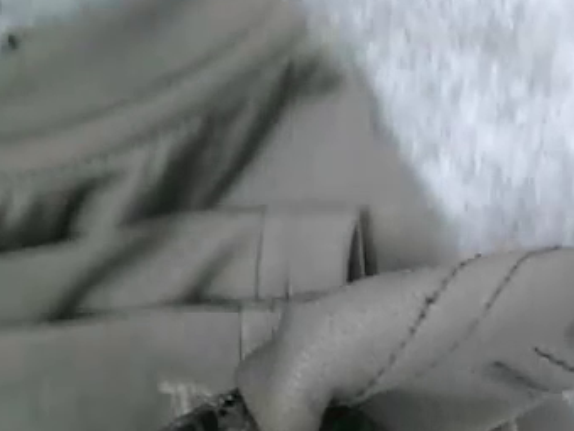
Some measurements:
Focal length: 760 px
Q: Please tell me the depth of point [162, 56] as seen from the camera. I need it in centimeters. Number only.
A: 15.7
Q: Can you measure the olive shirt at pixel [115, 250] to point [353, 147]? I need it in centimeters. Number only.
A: 5.4
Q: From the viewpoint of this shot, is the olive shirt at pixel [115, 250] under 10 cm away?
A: No
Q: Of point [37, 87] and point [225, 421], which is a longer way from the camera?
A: point [37, 87]
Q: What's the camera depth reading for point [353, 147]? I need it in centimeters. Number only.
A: 16.4
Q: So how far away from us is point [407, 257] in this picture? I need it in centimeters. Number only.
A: 16.8
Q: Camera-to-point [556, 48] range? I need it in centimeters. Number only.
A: 17.3
